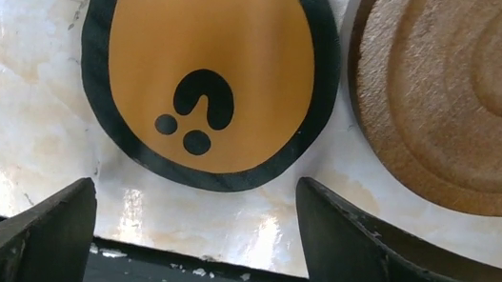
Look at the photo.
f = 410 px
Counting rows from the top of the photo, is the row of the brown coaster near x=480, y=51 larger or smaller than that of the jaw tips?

smaller

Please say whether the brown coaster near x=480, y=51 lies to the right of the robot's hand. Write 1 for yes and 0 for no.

1

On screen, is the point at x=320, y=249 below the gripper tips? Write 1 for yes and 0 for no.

1

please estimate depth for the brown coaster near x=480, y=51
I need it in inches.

about 4.7 inches

